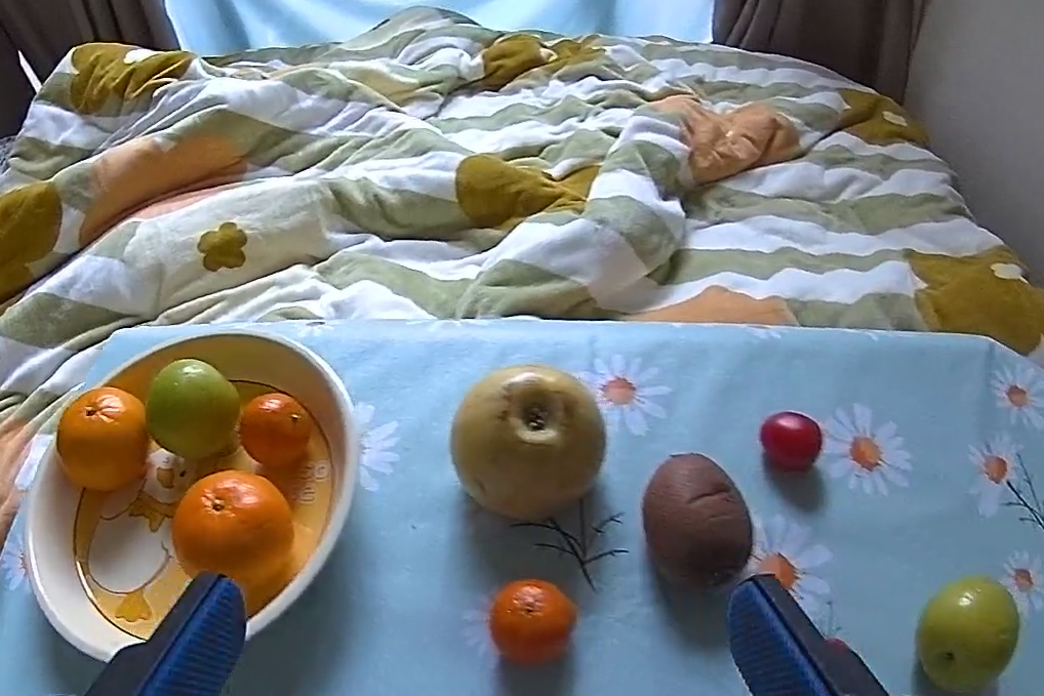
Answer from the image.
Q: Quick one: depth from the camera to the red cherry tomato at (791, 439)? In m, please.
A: It's about 0.291 m away.
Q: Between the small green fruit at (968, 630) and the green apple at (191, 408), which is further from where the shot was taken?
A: The green apple is the more distant one.
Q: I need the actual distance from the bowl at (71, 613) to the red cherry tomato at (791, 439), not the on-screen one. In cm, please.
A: Somewhere around 37.2 cm.
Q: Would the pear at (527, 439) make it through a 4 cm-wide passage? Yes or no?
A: no
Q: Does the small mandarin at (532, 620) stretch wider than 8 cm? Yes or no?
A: no
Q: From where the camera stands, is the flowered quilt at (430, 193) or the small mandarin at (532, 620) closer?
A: the small mandarin
